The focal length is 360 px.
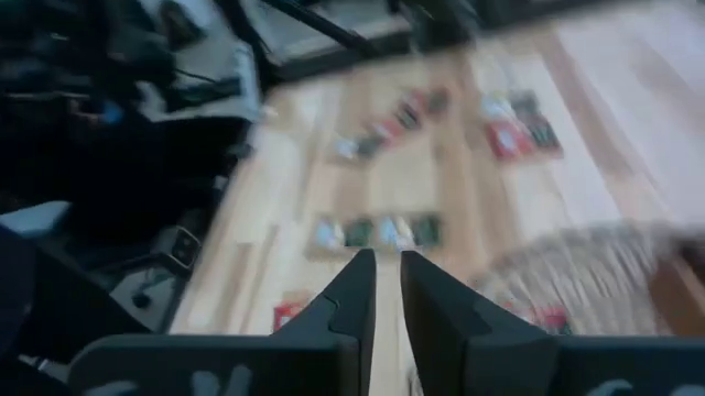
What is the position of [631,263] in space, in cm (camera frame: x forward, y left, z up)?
(30.9, -24.2, -5.5)

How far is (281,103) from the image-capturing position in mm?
697

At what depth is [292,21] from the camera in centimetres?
76.6

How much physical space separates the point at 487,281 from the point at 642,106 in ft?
0.981

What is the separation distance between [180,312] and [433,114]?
0.434 m

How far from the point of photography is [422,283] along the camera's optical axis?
0.081 meters

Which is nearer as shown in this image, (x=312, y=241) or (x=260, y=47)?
(x=312, y=241)

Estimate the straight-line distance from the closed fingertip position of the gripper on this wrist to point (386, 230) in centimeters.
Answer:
30.9

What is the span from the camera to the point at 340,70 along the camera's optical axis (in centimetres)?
70.7

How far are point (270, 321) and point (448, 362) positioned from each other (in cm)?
35.4

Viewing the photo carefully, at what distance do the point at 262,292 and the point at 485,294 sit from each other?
0.802ft

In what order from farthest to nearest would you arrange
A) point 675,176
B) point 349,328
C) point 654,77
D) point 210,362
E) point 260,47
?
point 260,47 → point 654,77 → point 675,176 → point 349,328 → point 210,362

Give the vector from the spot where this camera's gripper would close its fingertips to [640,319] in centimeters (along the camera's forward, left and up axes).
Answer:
(17.1, -21.6, -7.6)

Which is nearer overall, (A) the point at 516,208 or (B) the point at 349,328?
(B) the point at 349,328

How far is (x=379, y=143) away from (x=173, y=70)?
1.836 ft

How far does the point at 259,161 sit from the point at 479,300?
560 mm

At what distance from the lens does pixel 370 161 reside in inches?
20.03

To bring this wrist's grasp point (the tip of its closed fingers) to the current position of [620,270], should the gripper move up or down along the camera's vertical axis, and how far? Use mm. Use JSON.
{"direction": "down", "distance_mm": 43}

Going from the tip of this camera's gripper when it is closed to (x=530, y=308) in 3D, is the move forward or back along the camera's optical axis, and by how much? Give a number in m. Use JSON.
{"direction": "forward", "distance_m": 0.202}

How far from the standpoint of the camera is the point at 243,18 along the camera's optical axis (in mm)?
682

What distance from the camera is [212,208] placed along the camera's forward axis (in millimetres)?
550

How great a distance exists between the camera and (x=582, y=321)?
0.292 metres

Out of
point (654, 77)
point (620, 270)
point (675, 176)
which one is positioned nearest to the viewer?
point (620, 270)

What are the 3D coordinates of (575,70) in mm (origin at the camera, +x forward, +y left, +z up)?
(498, -311, 181)

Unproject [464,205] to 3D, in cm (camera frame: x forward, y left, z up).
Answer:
(41.0, -12.6, -0.6)

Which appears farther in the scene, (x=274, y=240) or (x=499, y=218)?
(x=274, y=240)

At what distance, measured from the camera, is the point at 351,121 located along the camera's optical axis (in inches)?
23.02
